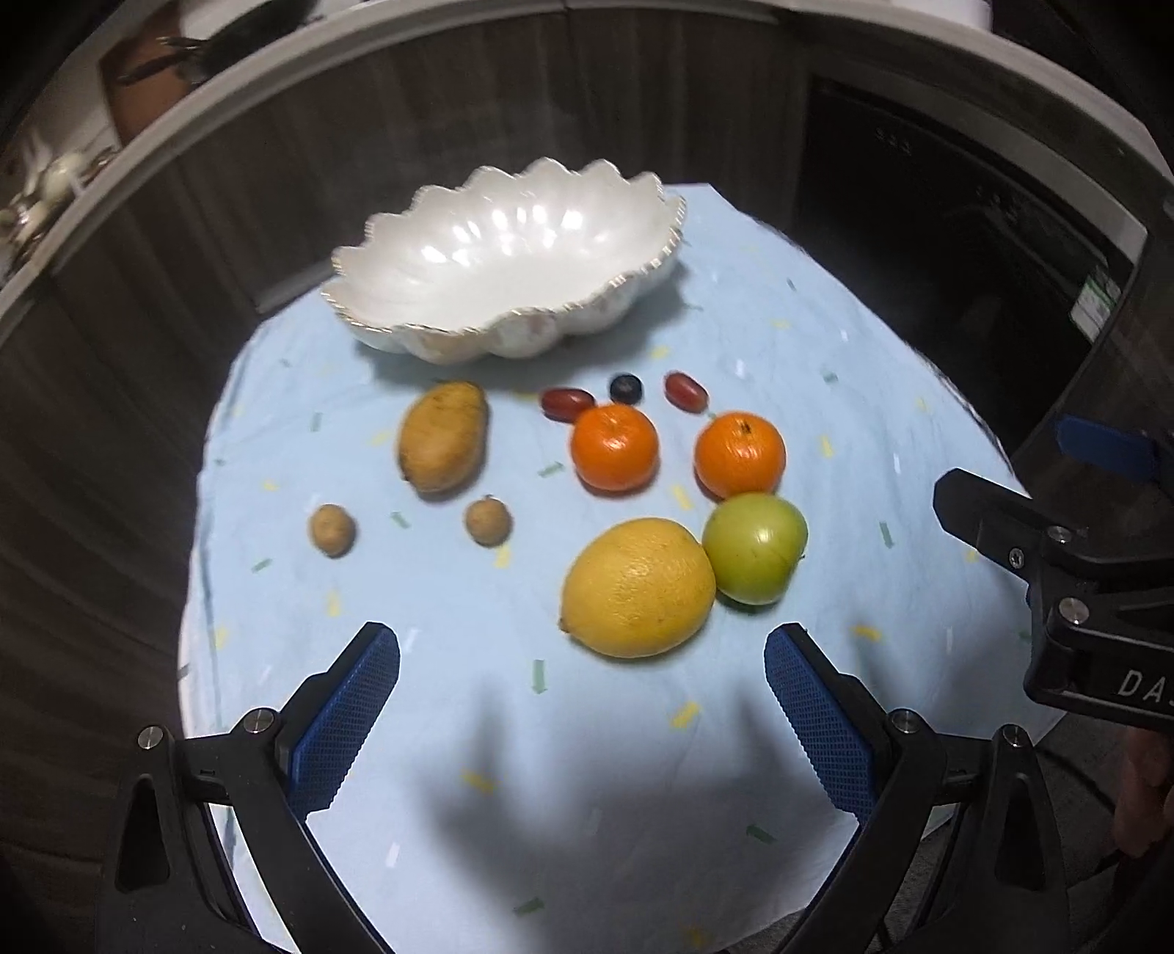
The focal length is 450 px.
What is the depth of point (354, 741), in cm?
7.8
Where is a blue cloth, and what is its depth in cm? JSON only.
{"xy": [650, 806], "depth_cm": 15.4}
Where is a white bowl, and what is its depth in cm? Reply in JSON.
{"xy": [503, 263], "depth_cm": 37.6}
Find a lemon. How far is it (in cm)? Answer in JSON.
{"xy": [642, 588], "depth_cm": 16.0}
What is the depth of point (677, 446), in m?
0.25
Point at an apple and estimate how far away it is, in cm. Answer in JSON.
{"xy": [756, 534], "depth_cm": 17.1}
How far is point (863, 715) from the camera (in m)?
0.07
